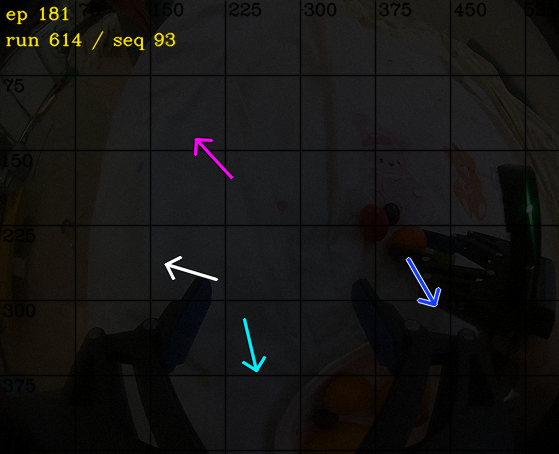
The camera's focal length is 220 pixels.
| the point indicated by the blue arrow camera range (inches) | 5 |
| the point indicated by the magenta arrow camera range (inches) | 8 |
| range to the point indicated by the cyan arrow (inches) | 6 |
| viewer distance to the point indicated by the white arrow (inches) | 6 |
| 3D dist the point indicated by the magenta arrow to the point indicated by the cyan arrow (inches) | 9 |
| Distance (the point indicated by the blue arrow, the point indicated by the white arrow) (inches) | 8 |
